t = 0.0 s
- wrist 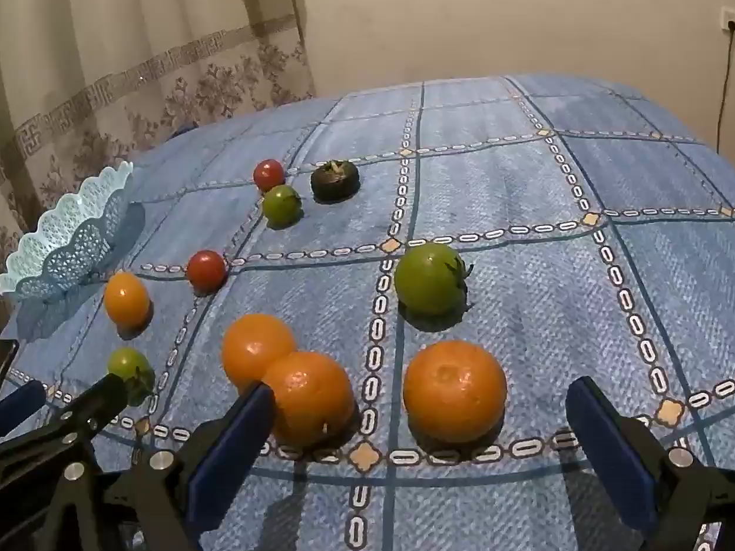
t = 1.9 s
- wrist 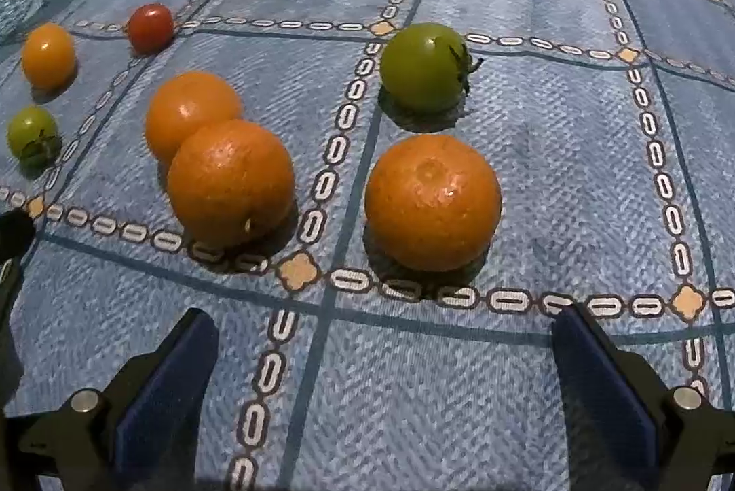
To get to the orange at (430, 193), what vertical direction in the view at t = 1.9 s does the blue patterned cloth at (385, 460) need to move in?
up
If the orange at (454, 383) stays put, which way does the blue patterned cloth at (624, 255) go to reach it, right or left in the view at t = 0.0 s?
left
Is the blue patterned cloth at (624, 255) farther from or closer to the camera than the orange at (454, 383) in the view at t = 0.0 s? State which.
farther
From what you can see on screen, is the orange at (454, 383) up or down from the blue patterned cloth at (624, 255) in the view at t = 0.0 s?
down
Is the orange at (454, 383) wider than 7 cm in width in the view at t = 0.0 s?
nope
